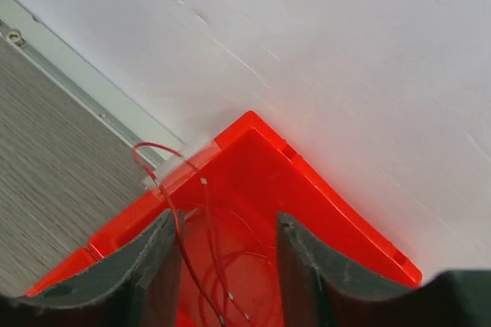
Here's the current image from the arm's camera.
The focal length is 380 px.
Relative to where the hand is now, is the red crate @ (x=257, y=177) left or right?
right
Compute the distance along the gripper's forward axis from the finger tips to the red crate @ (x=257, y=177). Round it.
approx. 8 centimetres
